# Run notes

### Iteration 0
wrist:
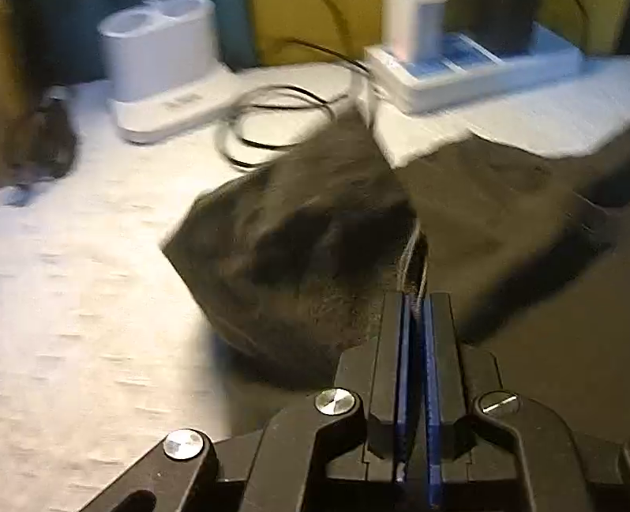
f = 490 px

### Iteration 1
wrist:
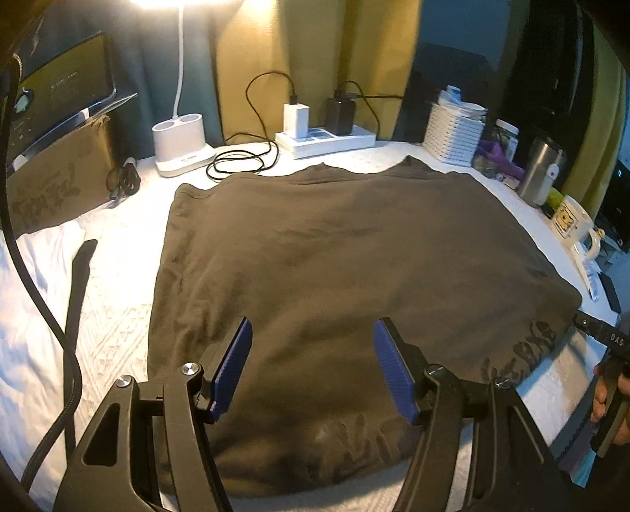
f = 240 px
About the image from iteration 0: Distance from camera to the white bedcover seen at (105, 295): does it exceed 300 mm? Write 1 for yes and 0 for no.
0
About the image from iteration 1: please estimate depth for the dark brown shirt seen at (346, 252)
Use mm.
Close to 231 mm.
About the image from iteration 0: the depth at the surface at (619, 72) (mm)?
Estimated at 376 mm.
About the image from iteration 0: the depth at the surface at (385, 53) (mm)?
I'd say 359 mm.
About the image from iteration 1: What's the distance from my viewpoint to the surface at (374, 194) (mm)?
Close to 281 mm.
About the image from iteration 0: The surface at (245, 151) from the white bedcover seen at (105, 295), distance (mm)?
Approximately 138 mm.
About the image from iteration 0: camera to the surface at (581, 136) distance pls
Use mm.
It's about 315 mm away.
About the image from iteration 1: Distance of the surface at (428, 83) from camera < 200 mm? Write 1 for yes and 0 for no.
0
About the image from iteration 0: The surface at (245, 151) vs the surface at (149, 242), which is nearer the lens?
Going with the surface at (149, 242).
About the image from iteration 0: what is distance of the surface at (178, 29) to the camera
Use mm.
337 mm.
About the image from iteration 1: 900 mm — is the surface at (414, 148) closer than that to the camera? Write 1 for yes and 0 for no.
1
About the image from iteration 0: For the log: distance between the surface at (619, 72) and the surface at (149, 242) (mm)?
That's roughly 436 mm.
